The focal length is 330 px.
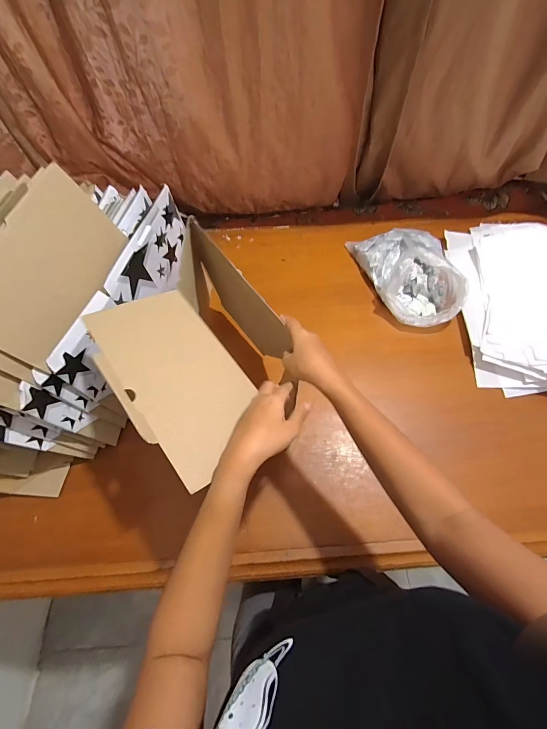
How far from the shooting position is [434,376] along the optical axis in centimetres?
65.5

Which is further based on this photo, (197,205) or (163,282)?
(197,205)

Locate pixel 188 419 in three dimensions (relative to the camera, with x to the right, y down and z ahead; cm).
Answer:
(-10.4, 6.8, 40.7)

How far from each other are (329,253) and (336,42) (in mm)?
376

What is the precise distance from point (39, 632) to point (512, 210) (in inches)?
73.02

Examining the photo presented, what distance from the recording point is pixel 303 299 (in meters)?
0.735

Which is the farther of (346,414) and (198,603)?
(346,414)

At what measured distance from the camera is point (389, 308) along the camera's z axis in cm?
71.8

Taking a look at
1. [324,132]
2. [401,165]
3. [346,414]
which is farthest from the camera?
[401,165]

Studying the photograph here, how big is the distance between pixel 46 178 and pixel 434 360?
71.5 centimetres

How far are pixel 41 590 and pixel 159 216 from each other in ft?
2.104

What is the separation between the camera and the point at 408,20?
20.18 inches

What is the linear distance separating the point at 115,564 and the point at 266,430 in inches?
14.77

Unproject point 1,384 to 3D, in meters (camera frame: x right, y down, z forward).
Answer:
(-0.351, 0.025, 0.429)

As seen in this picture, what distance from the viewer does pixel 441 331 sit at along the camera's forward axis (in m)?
0.710

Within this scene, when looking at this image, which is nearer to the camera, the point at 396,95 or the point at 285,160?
the point at 396,95

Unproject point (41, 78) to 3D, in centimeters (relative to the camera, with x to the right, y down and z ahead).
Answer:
(-38.8, -47.9, 55.5)

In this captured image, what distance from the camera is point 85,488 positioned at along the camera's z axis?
563mm

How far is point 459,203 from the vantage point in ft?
3.005

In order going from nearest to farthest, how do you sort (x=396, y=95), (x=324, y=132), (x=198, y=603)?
(x=198, y=603) → (x=396, y=95) → (x=324, y=132)

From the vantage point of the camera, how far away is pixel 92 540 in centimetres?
52.0

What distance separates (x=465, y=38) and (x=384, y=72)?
0.405 ft

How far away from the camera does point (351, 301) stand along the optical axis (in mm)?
739
